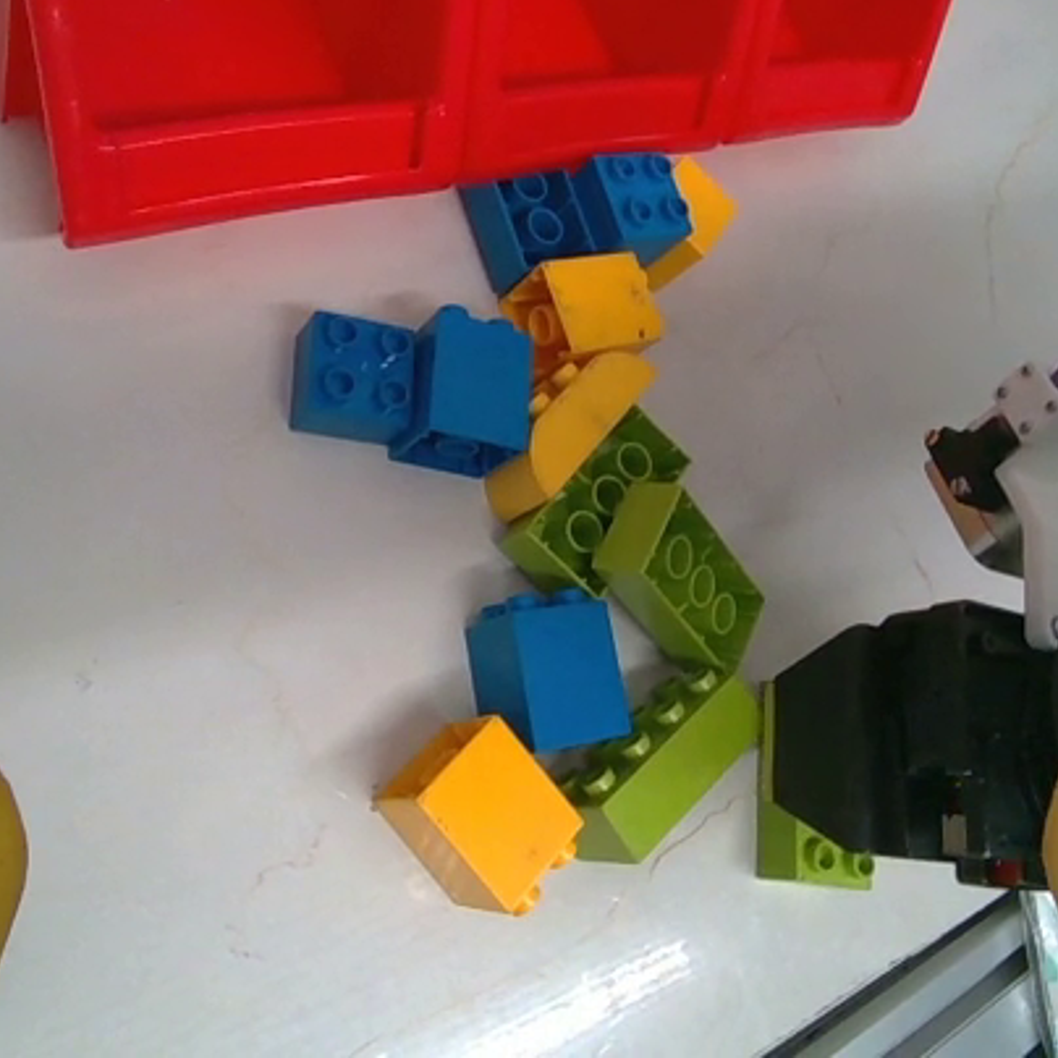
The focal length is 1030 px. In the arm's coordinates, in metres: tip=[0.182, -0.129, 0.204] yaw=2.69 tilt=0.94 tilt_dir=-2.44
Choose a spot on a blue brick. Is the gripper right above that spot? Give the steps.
Blue brick: at (475, 365)
Spot straight below the gripper: (154, 831)
Offset right in the image ≈ 0.070 m
Offset up in the image ≈ 0.127 m
Image right, in the arm's axes = (cos(yaw), sin(yaw)) = (cos(2.69), sin(2.69)) = (-0.900, 0.436)
Image up, in the arm's axes = (-sin(yaw), cos(yaw)) = (-0.436, -0.900)
Move = offset right × image right + offset up × image up = 0.070 × (-0.900, 0.436) + 0.127 × (-0.436, -0.900) = (-0.118, -0.084) m
Goal = tip + move = (0.182, -0.129) + (-0.118, -0.084) = (0.064, -0.213) m
Length of the move = √((-0.118)² + (-0.084)²) = 0.145 m
Lined up (within 0.02 m)? 0.145 ≥ 0.02, so no
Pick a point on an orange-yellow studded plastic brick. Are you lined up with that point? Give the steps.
Orange-yellow studded plastic brick: at (475, 807)
Spot straight below the gripper: (154, 831)
Offset right in the image ≈ 0.073 m
Offset up in the image ≈ 0.005 m
Image right, in the arm's axes = (cos(yaw), sin(yaw)) = (cos(2.69), sin(2.69)) = (-0.900, 0.436)
Image up, in the arm's axes = (-sin(yaw), cos(yaw)) = (-0.436, -0.900)
Move = offset right × image right + offset up × image up = 0.073 × (-0.900, 0.436) + 0.005 × (-0.436, -0.900) = (-0.068, 0.027) m
Goal = tip + move = (0.182, -0.129) + (-0.068, 0.027) = (0.114, -0.102) m
Length of the move = √((-0.068)² + 0.027²) = 0.073 m
Lined up (within 0.02 m)? 0.073 ≥ 0.02, so no
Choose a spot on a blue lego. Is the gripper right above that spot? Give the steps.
Blue lego: at (540, 653)
Spot straight below the gripper: (154, 831)
Offset right in the image ≈ 0.091 m
Offset up in the image ≈ 0.045 m
Image right, in the arm's axes = (cos(yaw), sin(yaw)) = (cos(2.69), sin(2.69)) = (-0.900, 0.436)
Image up, in the arm's axes = (-sin(yaw), cos(yaw)) = (-0.436, -0.900)
Move = offset right × image right + offset up × image up = 0.091 × (-0.900, 0.436) + 0.045 × (-0.436, -0.900) = (-0.102, -0.001) m
Goal = tip + move = (0.182, -0.129) + (-0.102, -0.001) = (0.080, -0.130) m
Length of the move = √((-0.102)² + (-0.001)²) = 0.102 m
Lined up (within 0.02 m)? 0.102 ≥ 0.02, so no
